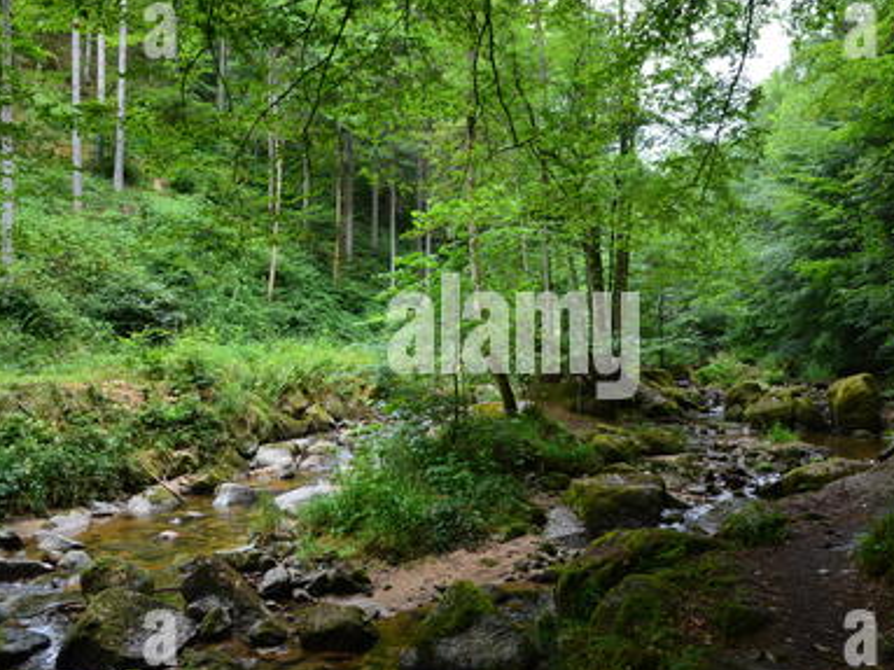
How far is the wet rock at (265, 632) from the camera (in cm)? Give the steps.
Opposite edges: (247, 633), (287, 633)
Physical size ≈ 35.4 cm
Apparent size = 287 − 247 = 40 px
Focal length ≈ 620 px
Depth = focal length × physical size ÷ apparent size = 620 × 35.4 ÷ 40 = 548.7 cm
